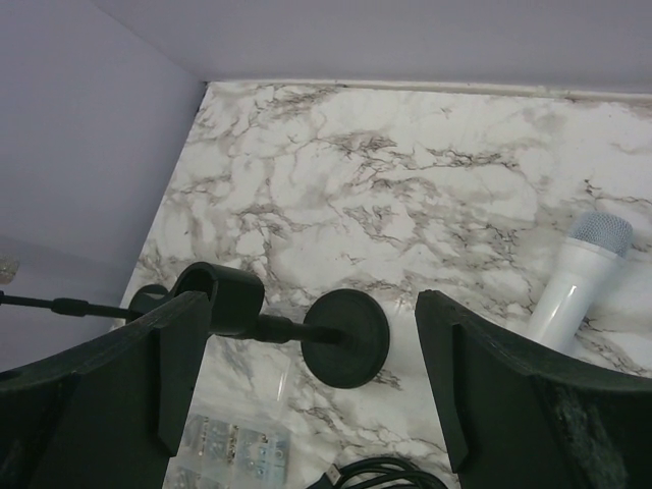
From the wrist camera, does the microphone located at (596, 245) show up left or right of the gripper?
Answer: right
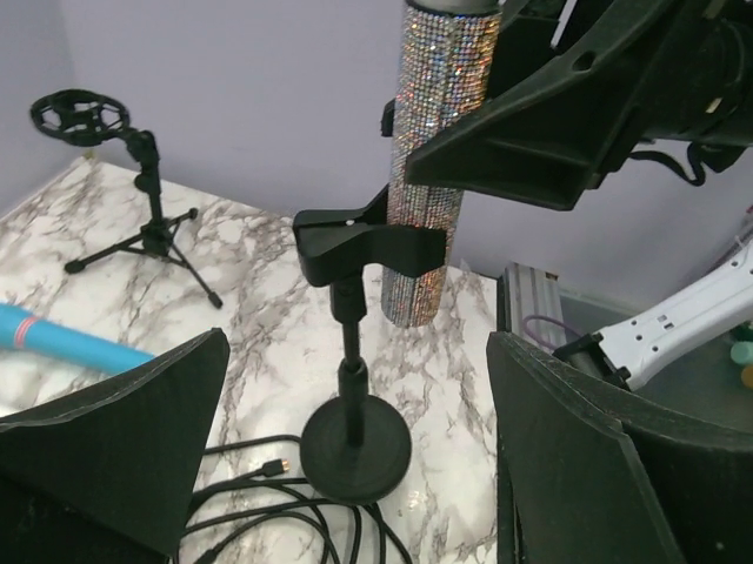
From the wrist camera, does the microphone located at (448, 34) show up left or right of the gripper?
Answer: right
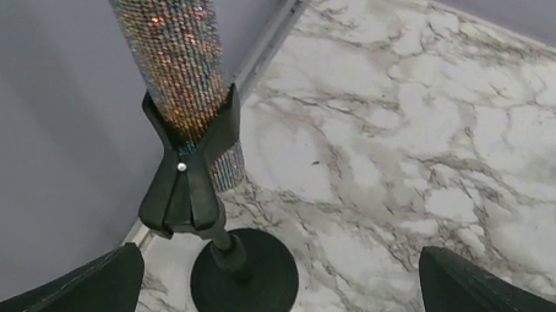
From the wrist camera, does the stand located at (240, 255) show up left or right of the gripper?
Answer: left
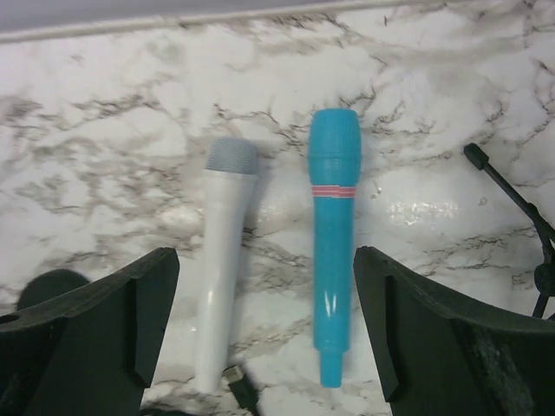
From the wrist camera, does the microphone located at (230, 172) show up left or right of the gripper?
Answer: left
